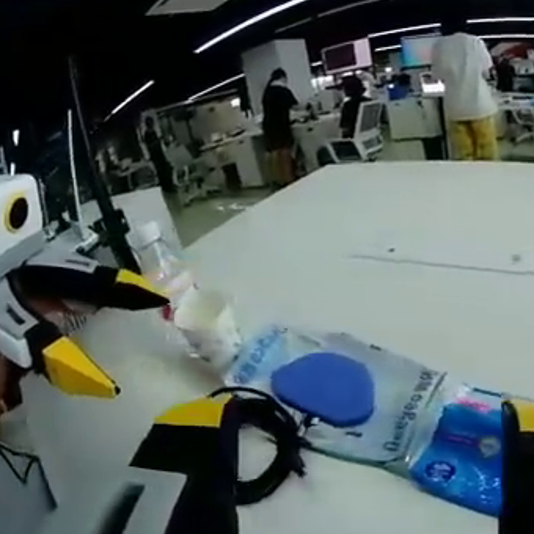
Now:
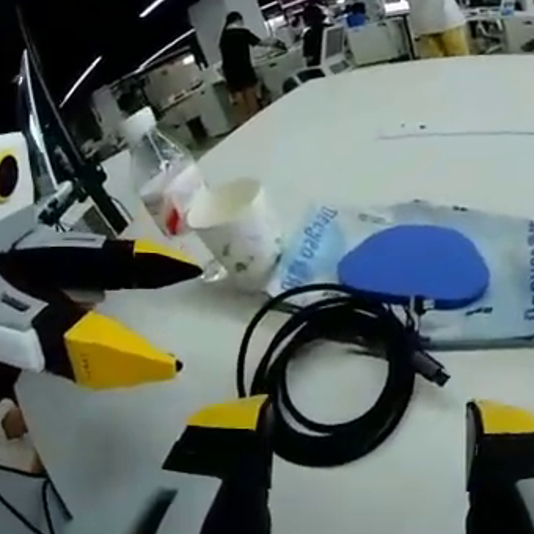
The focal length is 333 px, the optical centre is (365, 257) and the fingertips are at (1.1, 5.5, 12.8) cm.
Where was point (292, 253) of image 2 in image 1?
[246, 356]
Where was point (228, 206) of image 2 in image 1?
[204, 313]
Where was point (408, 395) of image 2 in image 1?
[282, 476]
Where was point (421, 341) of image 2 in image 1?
[304, 444]
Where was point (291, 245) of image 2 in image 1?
[246, 349]
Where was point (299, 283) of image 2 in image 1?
[243, 381]
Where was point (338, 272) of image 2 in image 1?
[271, 378]
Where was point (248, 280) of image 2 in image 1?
[211, 367]
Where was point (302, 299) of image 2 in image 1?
[241, 394]
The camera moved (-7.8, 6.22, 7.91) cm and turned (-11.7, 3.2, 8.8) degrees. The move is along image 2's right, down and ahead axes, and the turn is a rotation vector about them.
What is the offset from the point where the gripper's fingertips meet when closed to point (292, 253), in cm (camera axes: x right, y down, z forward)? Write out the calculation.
Match in image 1: (246, 356)
Lens distortion: too large to triangulate
Depth by eye ≈ 26.7 cm
Right of the camera = (x - centre x) × depth / focal length = (292 - 365) × 26.7 / 333 = -5.9 cm
Down from the camera = (y - centre y) × depth / focal length = (253 - 257) × 26.7 / 333 = -0.3 cm
From the fingertips = (right, down, depth) - fingertips = (-5.9, -0.3, 26.7) - (1.1, 5.5, 12.8) = (-7.0, -5.8, 13.9) cm
Would the fingertips close on that exact spot? no
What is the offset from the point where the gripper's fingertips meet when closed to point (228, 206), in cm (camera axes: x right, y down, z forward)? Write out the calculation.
Match in image 1: (204, 313)
Lens distortion: too large to triangulate
Depth by eye ≈ 26.1 cm
Right of the camera ≈ -11.5 cm
Down from the camera ≈ -4.3 cm
From the fingertips = (right, down, depth) - fingertips = (-11.5, -4.3, 26.1) - (1.1, 5.5, 12.8) = (-12.6, -9.8, 13.3) cm
Would the fingertips close on that exact spot? no
